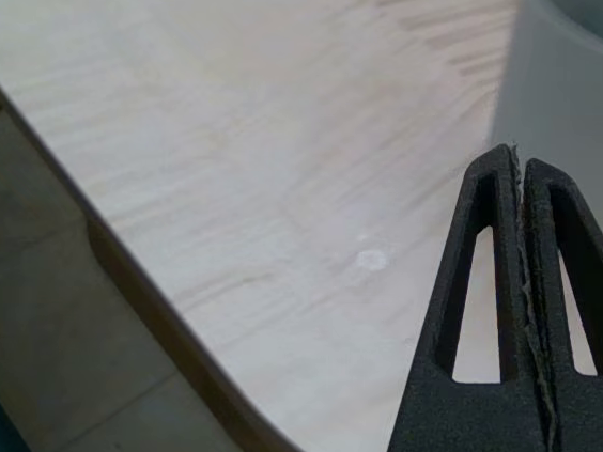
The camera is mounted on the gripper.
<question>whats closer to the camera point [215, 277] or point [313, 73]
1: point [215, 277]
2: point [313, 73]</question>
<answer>1</answer>
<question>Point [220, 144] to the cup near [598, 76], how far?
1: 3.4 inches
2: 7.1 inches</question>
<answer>2</answer>
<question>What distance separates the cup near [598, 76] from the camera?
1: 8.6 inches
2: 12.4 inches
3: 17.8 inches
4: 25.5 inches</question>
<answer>1</answer>
